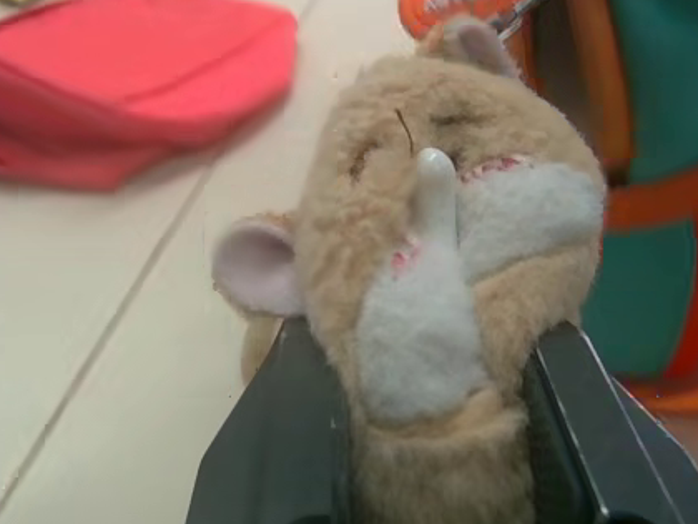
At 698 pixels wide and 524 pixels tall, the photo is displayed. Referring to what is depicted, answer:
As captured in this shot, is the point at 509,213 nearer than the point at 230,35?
Yes

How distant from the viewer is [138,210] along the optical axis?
14.35 inches

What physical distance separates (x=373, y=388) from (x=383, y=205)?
2.3cm

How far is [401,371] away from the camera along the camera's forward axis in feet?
0.229

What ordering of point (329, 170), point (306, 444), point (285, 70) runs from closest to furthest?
point (306, 444), point (329, 170), point (285, 70)

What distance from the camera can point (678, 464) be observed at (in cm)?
6.0

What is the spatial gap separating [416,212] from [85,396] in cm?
23.7

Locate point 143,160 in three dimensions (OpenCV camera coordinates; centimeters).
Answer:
(-12.4, -6.1, 39.3)

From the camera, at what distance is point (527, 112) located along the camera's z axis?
9.0 cm

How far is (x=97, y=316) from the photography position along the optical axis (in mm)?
309

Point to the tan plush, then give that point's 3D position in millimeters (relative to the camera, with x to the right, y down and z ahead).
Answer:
(431, 296), at (9, 4, 74)

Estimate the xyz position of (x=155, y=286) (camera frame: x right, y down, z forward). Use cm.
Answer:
(-9.5, 1.2, 31.9)

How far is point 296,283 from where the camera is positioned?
8.5cm

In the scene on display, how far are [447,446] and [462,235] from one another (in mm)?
27

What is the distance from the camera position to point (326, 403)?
2.60 inches

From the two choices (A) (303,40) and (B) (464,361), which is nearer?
(B) (464,361)

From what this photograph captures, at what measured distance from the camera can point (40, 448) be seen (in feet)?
0.848

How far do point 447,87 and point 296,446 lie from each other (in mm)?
53
